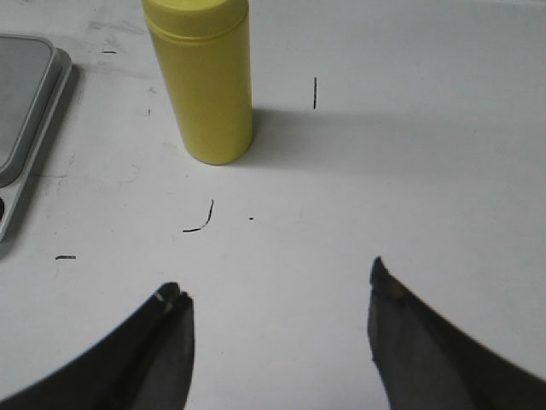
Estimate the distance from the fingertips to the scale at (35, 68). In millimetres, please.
350
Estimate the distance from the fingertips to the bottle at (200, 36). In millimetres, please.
179
